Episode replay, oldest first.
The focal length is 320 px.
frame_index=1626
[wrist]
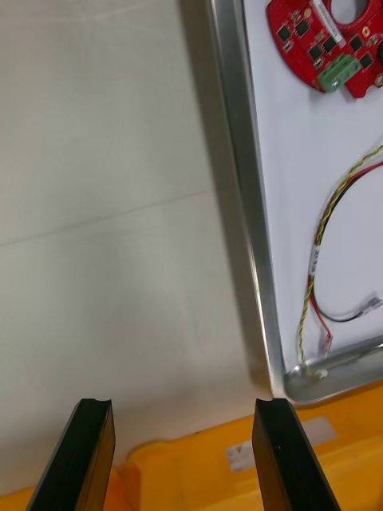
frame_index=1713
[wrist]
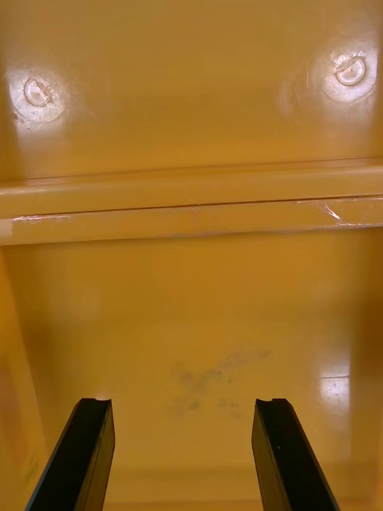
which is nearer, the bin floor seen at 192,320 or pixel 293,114 Pixel 293,114
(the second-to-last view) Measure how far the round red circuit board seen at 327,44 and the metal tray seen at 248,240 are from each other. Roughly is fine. Approx. 112 millimetres
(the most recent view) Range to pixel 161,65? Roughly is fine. Approx. 204 millimetres
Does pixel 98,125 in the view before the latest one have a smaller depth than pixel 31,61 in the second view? Yes
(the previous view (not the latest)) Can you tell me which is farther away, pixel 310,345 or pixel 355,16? Pixel 310,345
